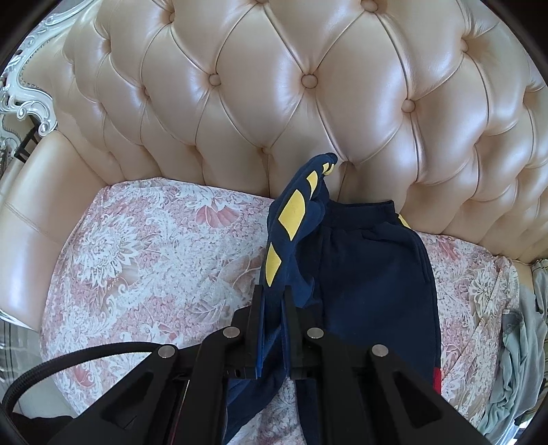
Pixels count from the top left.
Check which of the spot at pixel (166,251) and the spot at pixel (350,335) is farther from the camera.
the spot at pixel (166,251)
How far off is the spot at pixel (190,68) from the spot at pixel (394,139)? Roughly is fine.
0.30 m
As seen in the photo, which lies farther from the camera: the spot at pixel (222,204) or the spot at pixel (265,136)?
the spot at pixel (222,204)
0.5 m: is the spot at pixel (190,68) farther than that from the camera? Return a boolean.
false
